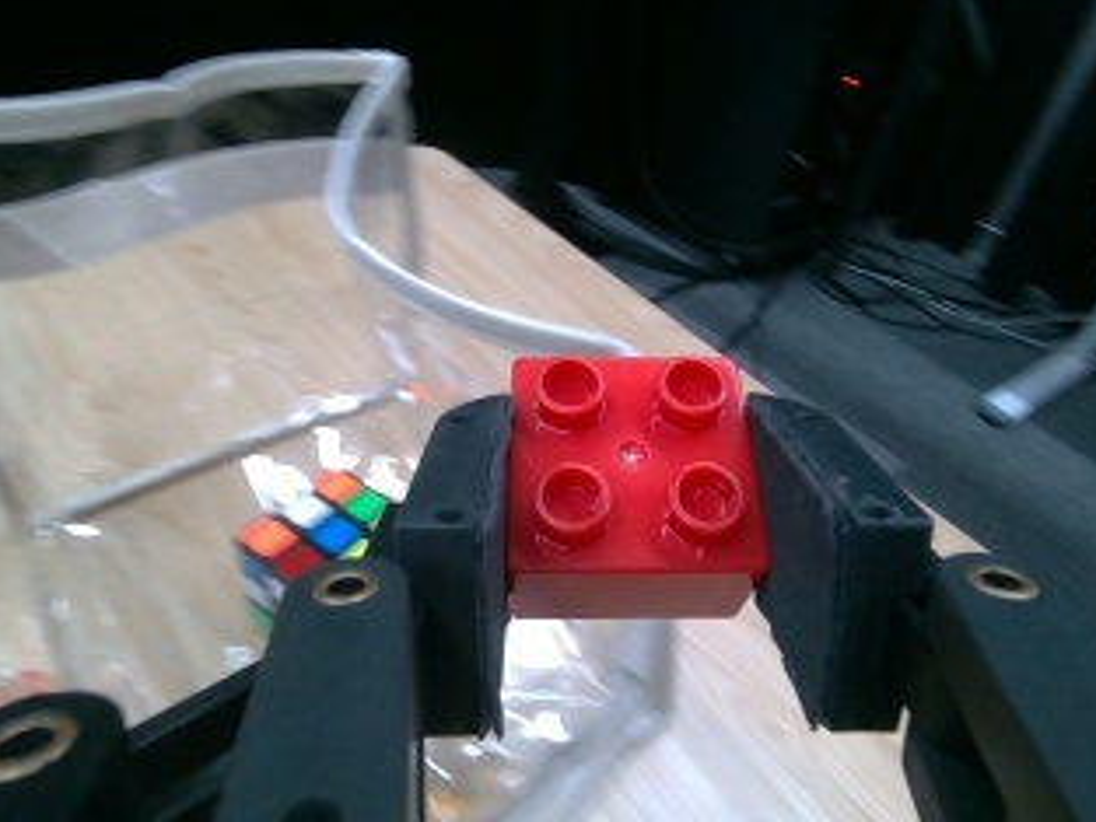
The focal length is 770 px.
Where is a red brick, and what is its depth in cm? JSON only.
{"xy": [632, 491], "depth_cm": 9.5}
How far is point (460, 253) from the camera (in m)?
0.58
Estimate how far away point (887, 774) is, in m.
0.32
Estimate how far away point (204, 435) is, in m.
0.41
